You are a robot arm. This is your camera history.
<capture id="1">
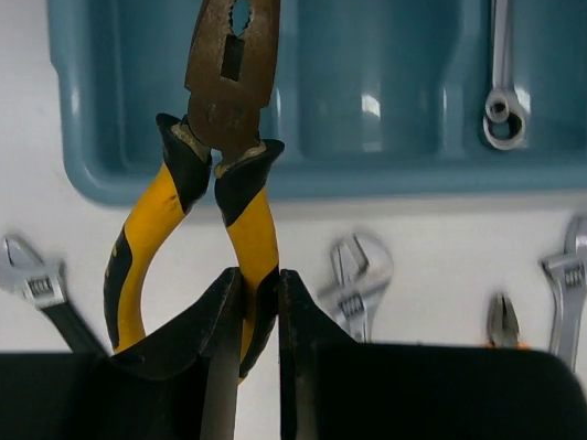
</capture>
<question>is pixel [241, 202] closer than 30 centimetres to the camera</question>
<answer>Yes</answer>
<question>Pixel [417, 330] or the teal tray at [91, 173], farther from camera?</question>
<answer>Pixel [417, 330]</answer>
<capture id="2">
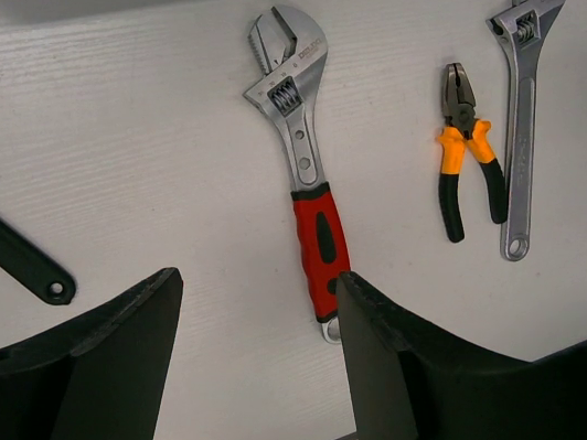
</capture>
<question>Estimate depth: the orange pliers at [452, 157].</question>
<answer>34.3 centimetres</answer>
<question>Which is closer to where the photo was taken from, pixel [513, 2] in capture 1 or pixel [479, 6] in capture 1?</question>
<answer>Pixel [479, 6] in capture 1</answer>
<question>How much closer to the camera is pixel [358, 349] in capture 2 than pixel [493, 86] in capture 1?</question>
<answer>24.4 centimetres</answer>
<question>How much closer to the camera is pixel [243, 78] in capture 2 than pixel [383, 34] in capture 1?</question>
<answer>4.7 centimetres</answer>
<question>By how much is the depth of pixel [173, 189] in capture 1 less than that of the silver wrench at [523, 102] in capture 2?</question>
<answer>24.4 centimetres</answer>
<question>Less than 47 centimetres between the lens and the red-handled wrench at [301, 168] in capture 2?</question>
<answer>Yes</answer>
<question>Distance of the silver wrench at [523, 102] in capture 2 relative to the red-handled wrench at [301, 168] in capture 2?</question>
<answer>19.5 centimetres</answer>
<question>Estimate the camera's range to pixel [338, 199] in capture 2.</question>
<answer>33.3 centimetres</answer>
